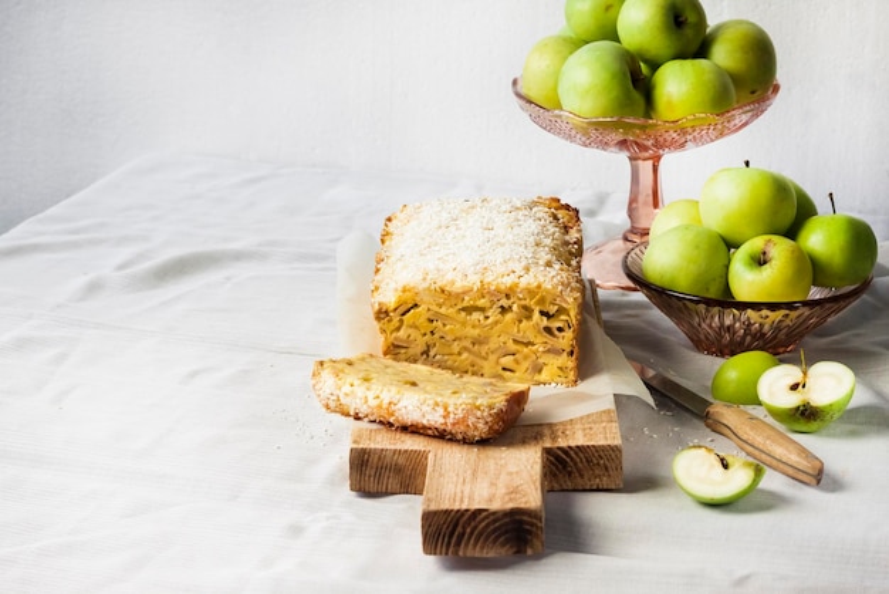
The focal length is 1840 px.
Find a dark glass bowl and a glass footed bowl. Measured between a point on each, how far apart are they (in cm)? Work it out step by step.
Dark glass bowl: pixel (740, 316), depth ≈ 120.5 cm
Glass footed bowl: pixel (641, 164), depth ≈ 143.0 cm
Difference in the image plane ≈ 12.3 cm
Depth difference = 143.0 - 120.5 = 22.5 cm
Straight-line distance = √(difference in the image plane² + depth difference²) = √(12.3² + 22.5²) = 25.6 cm
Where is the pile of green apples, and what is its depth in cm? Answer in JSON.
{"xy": [756, 240], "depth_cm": 120.6}
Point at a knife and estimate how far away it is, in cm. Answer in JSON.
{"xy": [742, 429], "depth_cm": 110.3}
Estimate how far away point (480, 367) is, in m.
1.189
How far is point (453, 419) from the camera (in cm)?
107.7
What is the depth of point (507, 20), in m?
1.737
